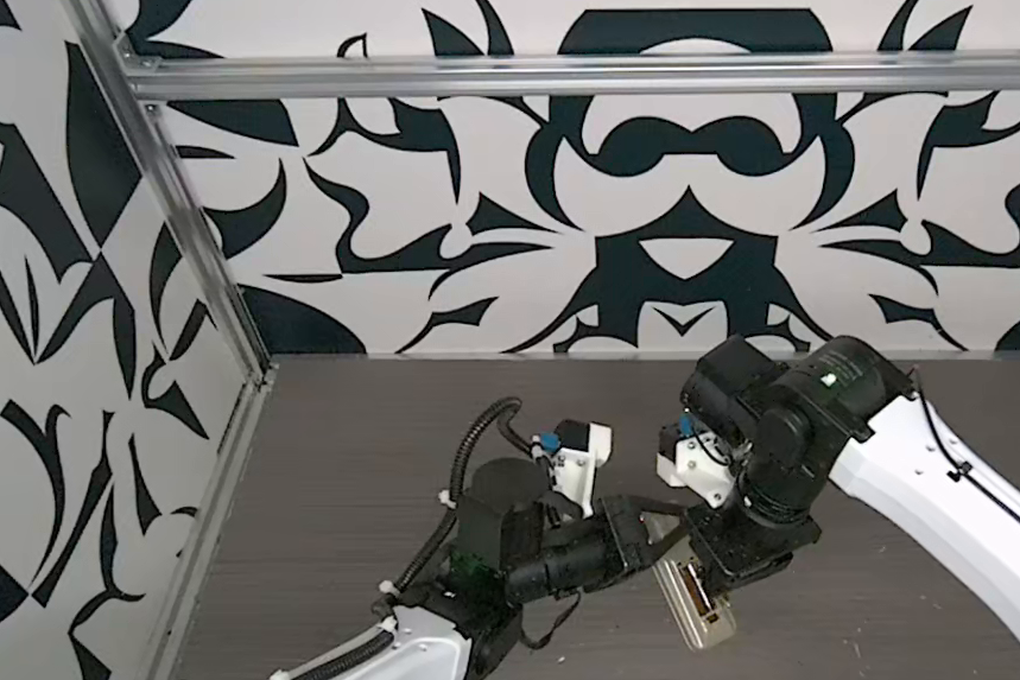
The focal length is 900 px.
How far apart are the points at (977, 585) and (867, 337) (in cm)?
76.8
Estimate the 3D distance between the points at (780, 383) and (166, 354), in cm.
83.3
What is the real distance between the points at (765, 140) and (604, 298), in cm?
29.7
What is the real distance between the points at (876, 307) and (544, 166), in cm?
48.0
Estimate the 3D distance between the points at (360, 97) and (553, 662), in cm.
64.8
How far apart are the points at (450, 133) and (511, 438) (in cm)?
44.3
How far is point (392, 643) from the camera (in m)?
0.581
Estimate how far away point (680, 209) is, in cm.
110.2
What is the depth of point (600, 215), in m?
1.106
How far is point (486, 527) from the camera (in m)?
0.651
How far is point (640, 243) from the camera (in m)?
1.149
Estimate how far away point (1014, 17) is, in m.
0.932
